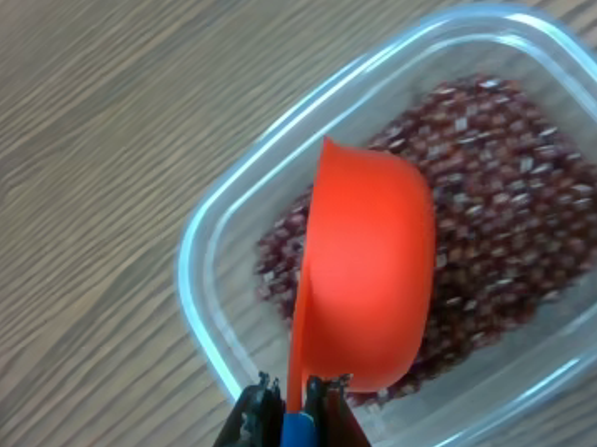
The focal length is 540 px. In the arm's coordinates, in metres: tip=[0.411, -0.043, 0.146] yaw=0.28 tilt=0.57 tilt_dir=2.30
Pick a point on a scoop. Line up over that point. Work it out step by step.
Scoop: pixel (364, 261)
Where the gripper would land: (337, 387)
Gap right in the image ≈ 0.007 m
Gap up in the image ≈ 0.027 m
Image right, in the arm's axes = (cos(yaw), sin(yaw)) = (cos(0.28), sin(0.28)) = (0.961, 0.276)
Image up, in the arm's axes = (-sin(yaw), cos(yaw)) = (-0.276, 0.961)
Move = gap right · image right + gap up · image up = 0.007 · (0.961, 0.276) + 0.027 · (-0.276, 0.961) = (-0.001, 0.028) m
New position = tip + move = (0.411, -0.043) + (-0.001, 0.028) = (0.410, -0.015) m
Distance to move = √((-0.001)² + 0.028²) = 0.028 m
Lined up before moving (within 0.02 m)? 0.028 ≥ 0.02, so no
